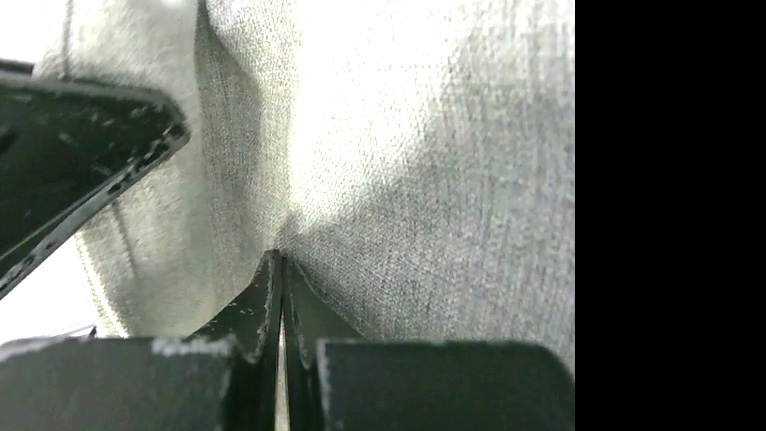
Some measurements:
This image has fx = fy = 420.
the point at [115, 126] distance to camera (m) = 0.091
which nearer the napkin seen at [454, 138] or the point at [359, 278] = napkin seen at [454, 138]
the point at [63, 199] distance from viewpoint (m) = 0.091
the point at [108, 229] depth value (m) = 0.104
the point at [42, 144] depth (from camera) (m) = 0.086
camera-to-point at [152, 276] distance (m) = 0.118
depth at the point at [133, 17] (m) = 0.094
